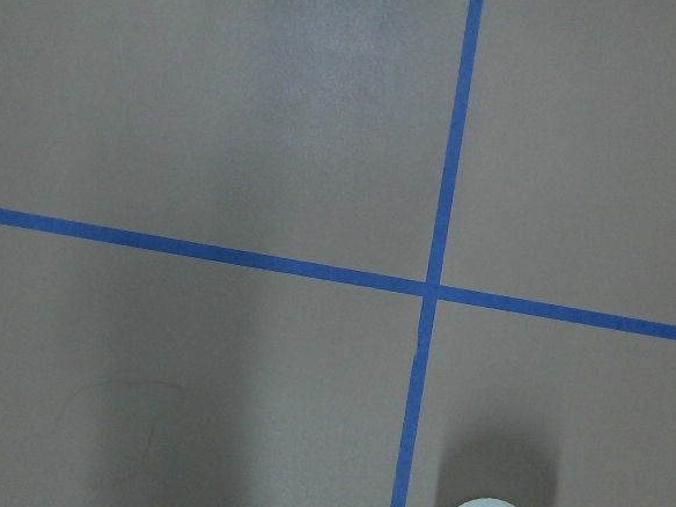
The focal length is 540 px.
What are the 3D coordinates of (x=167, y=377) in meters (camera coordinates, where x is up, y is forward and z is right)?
(-0.081, 0.348, -0.111)

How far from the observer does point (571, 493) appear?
0.37 meters

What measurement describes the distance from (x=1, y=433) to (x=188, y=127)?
22.8 centimetres

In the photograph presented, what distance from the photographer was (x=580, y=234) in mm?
379

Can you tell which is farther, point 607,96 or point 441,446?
point 607,96

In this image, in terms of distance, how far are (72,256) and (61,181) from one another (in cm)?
5.0

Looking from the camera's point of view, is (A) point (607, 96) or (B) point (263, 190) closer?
(B) point (263, 190)

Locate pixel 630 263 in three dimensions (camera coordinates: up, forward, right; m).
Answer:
(-0.007, 0.381, 0.208)

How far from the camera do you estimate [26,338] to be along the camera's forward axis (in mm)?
341

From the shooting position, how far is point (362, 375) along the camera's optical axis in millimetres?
359

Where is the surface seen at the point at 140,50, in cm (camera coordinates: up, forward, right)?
(13.7, 35.9, -13.3)

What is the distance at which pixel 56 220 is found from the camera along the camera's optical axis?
13.64 inches

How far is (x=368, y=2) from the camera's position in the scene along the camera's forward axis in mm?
374

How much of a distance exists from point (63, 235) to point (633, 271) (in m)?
0.39

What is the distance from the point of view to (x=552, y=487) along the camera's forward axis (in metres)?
0.37

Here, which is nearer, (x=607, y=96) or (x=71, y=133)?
(x=71, y=133)

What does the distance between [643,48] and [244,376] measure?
1.214 feet

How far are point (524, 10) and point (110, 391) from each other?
38.8cm

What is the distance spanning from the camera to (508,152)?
0.38m

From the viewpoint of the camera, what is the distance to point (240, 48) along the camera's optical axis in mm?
365

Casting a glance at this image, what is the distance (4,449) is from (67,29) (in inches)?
10.87
